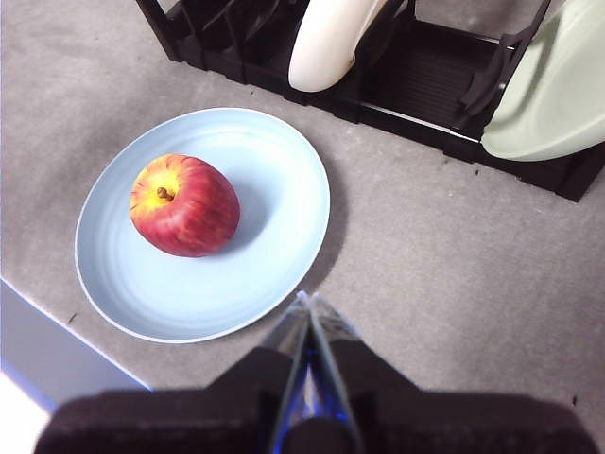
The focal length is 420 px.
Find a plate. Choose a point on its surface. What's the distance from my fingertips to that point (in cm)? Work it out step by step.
Where the fingertips would meet: pixel (309, 308), depth ≈ 13.4 cm
Plate: pixel (273, 208), depth ≈ 34.0 cm
Ahead = object depth − fingertip depth = 34.0 − 13.4 = 20.6 cm
Right of the fingertips ≈ -2.9 cm
Down from the fingertips ≈ -4.0 cm
Total distance = √(ahead² + right² + down²) = √(20.6² + (-2.9)² + (-4.0)²) = 21.2 cm
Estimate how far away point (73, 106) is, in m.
0.434
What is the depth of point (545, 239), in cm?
29.8
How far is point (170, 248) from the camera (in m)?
0.283
